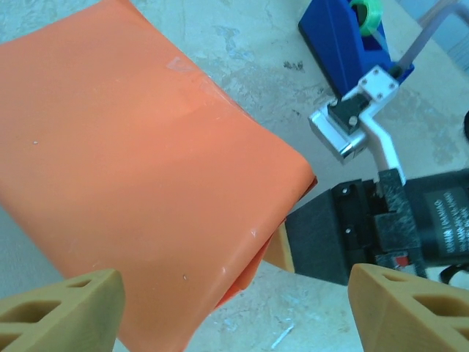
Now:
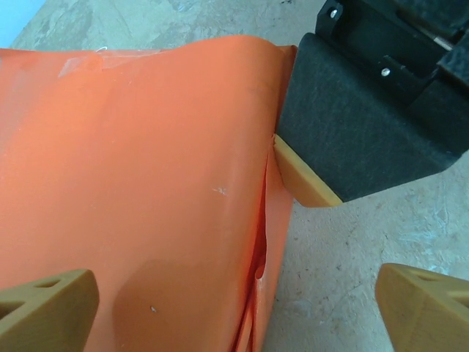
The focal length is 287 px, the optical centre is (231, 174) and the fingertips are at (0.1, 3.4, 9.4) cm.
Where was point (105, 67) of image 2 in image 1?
[202, 88]
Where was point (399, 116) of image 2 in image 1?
[343, 253]
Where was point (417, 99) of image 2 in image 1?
[352, 250]
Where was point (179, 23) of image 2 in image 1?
[225, 62]
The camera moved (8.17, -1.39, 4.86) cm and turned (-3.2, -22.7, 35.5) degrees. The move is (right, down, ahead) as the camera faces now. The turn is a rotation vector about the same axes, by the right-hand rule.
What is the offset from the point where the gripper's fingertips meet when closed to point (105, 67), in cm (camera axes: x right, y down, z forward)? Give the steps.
Match in image 1: (202, 88)
Lens distortion: small
Corrected for the turn = (202, 88) rotated by (3.2, 22.7, -35.5) degrees = (259, 70)
Disparity in x = 259 - 105 = 154 px
Pixels from centre = 259 - 231 = 28 px
Depth = (focal length * move right - pixels from centre * move ahead) / disparity = (287 * 8.17 - 28 * 4.86) / 154 = (2344.79 - 136.08) / 154 = 2208.71 / 154 = 14.3 cm
Right of the camera = (x - centre x) * depth / focal length = (105 - 231) * 14.3 / 287 = -6.3 cm
Down from the camera = (y - centre y) * depth / focal length = (67 - 174) * 14.3 / 287 = -5.3 cm
From the fingertips = (right, down, depth) - fingertips = (-6.3, -5.3, 14.3) - (0.1, 3.4, 9.4) = (-6.4, -8.7, 4.9) cm
Would closing now pinch that exact spot? no
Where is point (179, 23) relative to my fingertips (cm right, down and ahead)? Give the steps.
Match in image 1: (225, 62)
Lens distortion: small
Corrected for the turn = (225, 62) rotated by (3.2, 22.7, -35.5) degrees = (262, 32)
Disparity in x = 262 - 179 = 83 px
Pixels from centre = 262 - 231 = 31 px
Depth = (focal length * move right - pixels from centre * move ahead) / disparity = (287 * 8.17 - 31 * 4.86) / 83 = (2344.79 - 150.66) / 83 = 2194.13 / 83 = 26.4 cm
Right of the camera = (x - centre x) * depth / focal length = (179 - 231) * 26.4 / 287 = -4.8 cm
Down from the camera = (y - centre y) * depth / focal length = (23 - 174) * 26.4 / 287 = -13.9 cm
From the fingertips = (right, down, depth) - fingertips = (-4.8, -13.9, 26.4) - (0.1, 3.4, 9.4) = (-4.9, -17.3, 17.0) cm
Would closing now pinch that exact spot? no
